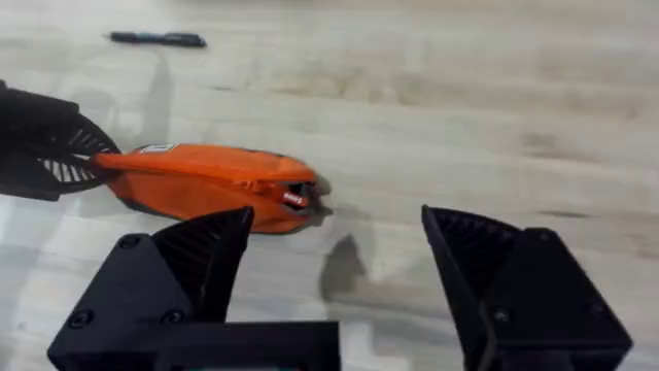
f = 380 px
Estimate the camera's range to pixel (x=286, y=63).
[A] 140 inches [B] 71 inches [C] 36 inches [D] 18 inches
[D]
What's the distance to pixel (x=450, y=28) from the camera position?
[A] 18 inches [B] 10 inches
[A]
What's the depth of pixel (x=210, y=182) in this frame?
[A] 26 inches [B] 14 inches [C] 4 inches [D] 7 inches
[B]
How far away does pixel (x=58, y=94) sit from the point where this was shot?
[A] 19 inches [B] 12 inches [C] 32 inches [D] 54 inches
[A]
